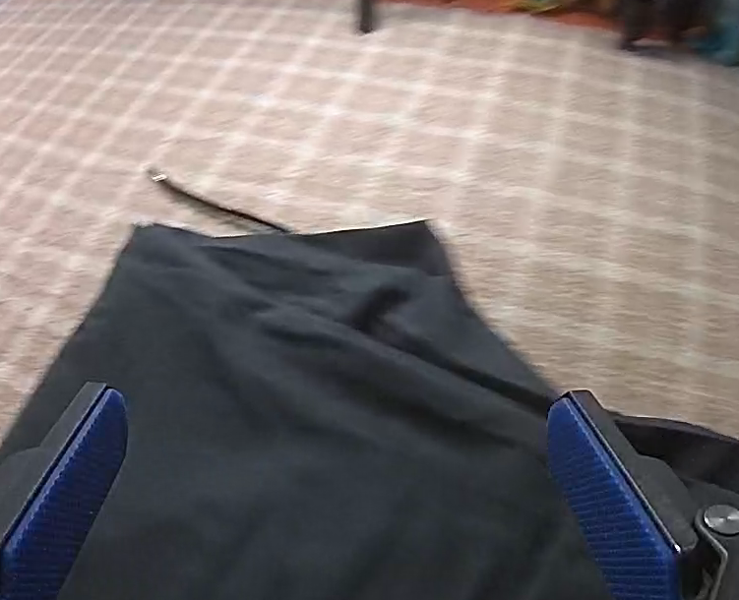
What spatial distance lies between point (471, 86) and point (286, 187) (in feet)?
0.461

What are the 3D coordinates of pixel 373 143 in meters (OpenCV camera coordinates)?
(0.003, -0.093, 0.353)

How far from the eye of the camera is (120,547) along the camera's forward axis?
0.223m

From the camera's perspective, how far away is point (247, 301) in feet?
0.900

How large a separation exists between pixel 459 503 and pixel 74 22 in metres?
0.534

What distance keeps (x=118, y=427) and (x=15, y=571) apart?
4.6 centimetres

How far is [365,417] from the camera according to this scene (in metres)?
0.240

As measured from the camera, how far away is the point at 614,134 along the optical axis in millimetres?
341

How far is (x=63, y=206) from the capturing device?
0.349m

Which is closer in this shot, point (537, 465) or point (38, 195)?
point (537, 465)

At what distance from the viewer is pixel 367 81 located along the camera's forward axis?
0.387 meters

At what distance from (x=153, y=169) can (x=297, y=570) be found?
10.10 inches

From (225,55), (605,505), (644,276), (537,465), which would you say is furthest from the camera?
(225,55)

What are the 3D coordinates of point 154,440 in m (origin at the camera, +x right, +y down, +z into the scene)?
(-0.092, 0.063, 0.250)

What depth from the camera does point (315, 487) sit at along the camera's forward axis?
23.3 cm

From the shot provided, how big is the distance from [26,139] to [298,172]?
226 mm

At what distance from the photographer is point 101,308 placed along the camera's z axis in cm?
28.1

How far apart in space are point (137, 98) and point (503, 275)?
0.290 metres

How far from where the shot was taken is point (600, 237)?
300mm

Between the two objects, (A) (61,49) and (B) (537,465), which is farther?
(A) (61,49)

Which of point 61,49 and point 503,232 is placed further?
point 61,49

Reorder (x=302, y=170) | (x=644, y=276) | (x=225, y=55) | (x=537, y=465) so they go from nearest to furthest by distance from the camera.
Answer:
(x=537, y=465) → (x=644, y=276) → (x=302, y=170) → (x=225, y=55)

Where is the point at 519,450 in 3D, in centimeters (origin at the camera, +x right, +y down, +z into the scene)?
(5.7, 5.8, 22.2)
